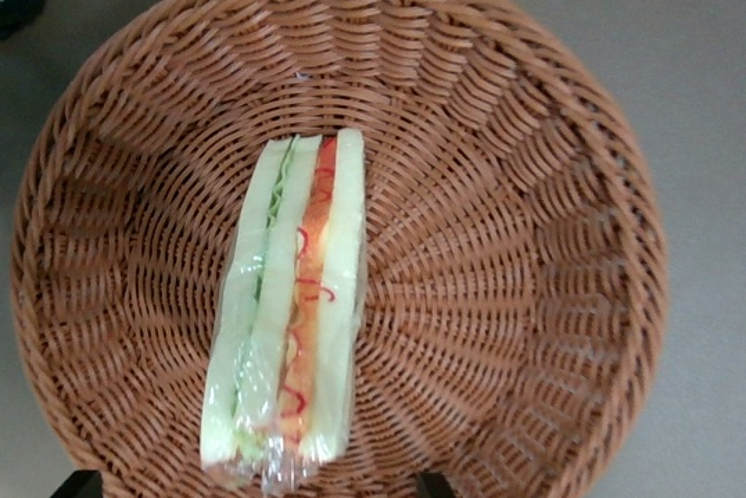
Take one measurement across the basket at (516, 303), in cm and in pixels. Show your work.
Physical size ≈ 28.9 cm
Edges: (13, 286), (664, 286)
Size in pixels = 664 - 13 = 651 px
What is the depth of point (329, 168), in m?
0.227
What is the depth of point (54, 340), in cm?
27.1
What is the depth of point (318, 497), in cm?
30.6
